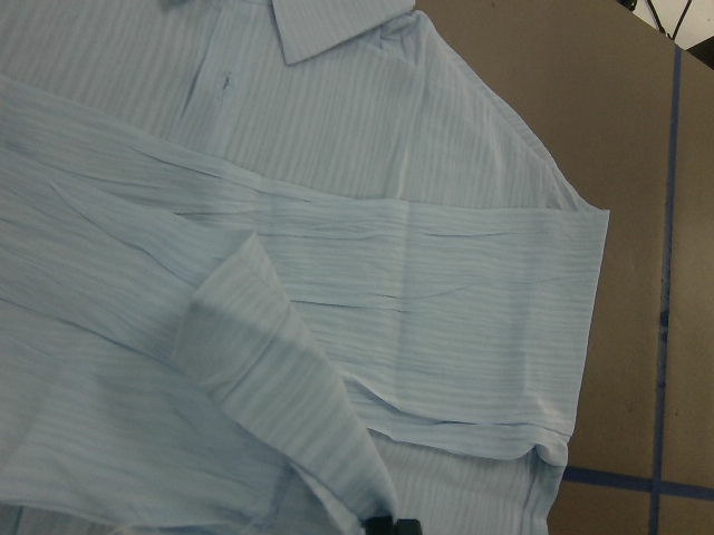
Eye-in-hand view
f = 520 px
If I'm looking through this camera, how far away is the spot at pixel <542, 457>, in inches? 12.9 in
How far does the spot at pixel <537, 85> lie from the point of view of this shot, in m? 0.397 m
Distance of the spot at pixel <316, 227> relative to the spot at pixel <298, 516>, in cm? 14.9 cm
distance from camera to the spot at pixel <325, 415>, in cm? 21.0 cm
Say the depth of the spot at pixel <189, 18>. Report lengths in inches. 10.9 in
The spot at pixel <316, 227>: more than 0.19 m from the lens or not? yes
